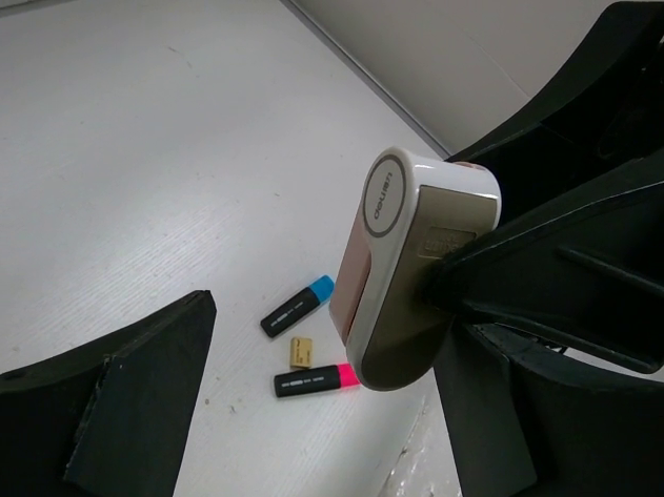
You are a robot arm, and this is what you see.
From where the picture was taken, the spot at [62, 84] is about 48 centimeters away.
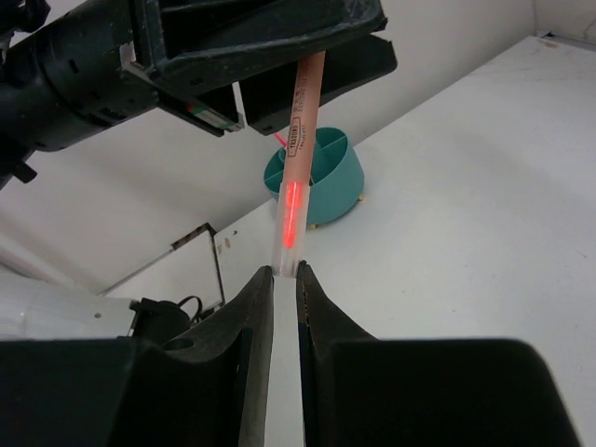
From where the picture was taken, the spot at [567, 49] is about 59 centimeters away.
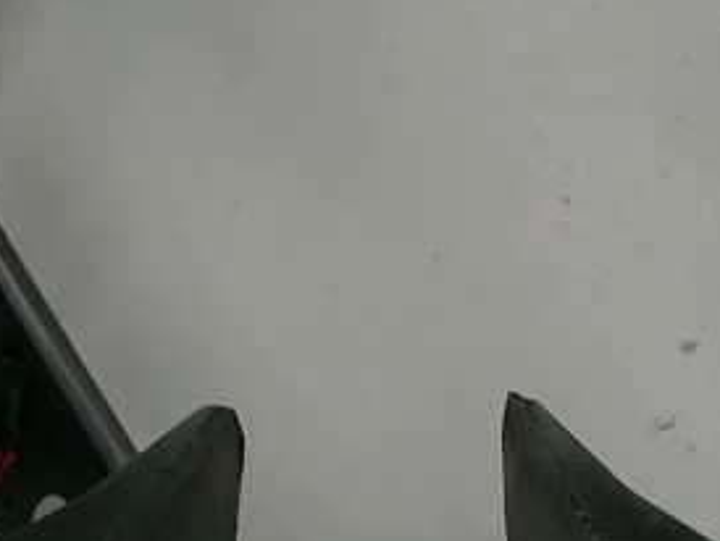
From where the picture was taken, the spot at [384, 137] is about 43 centimeters away.
